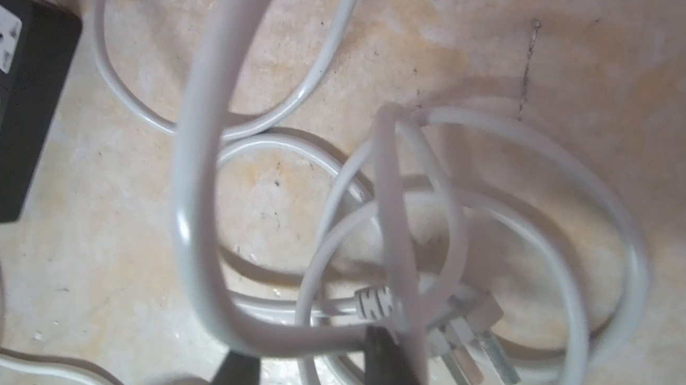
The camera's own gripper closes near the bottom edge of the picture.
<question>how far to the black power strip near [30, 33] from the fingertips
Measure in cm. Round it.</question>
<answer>26 centimetres</answer>
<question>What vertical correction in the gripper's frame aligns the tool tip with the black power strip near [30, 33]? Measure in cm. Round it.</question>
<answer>6 centimetres up</answer>
